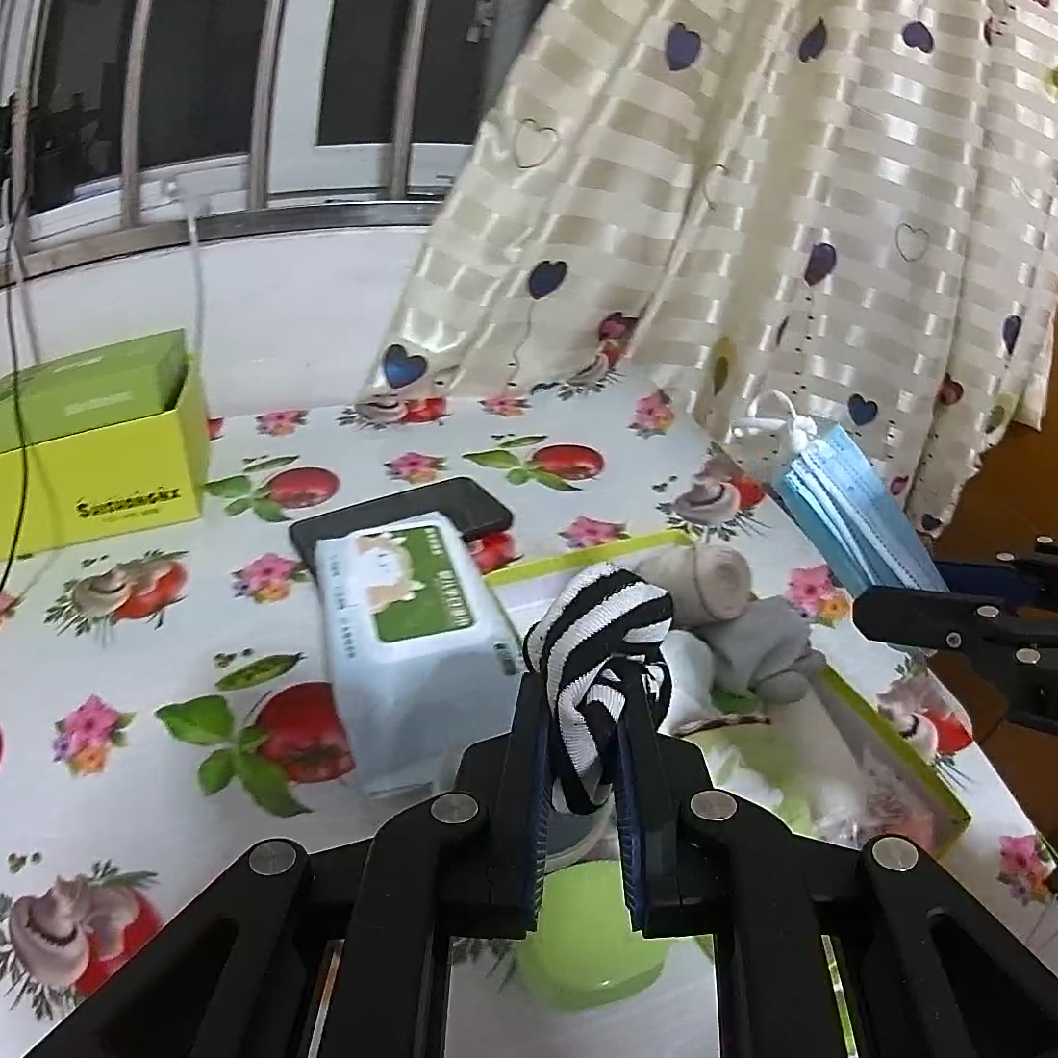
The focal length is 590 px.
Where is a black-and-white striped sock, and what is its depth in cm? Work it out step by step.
Position in the image: (607, 618)
Edge pixels: (594, 810), (600, 564)
Apparent size = √((600 - 594)² + (810 - 564)²) = 246 px
True size ≈ 5.0 cm
Distance = focal length · true size / apparent size = 590 · 5.0 / 246 = 12.0 cm
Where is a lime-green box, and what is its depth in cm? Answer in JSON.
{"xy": [132, 475], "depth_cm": 35.8}
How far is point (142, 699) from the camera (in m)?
0.268
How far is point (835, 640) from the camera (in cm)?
38.6
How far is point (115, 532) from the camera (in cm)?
37.4
